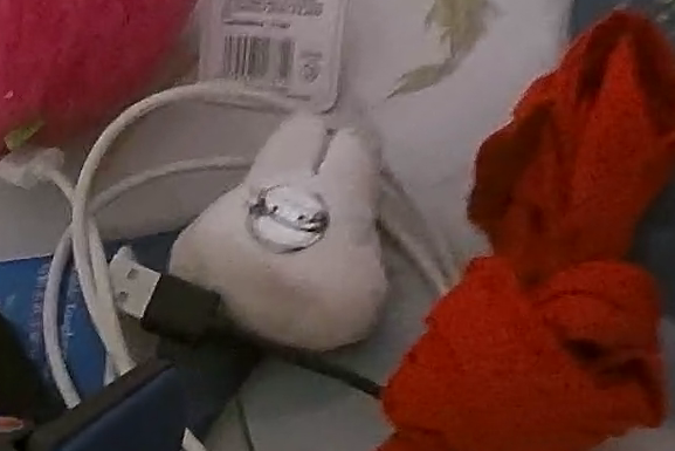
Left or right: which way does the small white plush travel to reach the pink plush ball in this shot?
left
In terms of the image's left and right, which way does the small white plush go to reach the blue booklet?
left
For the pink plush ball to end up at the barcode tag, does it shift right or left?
right
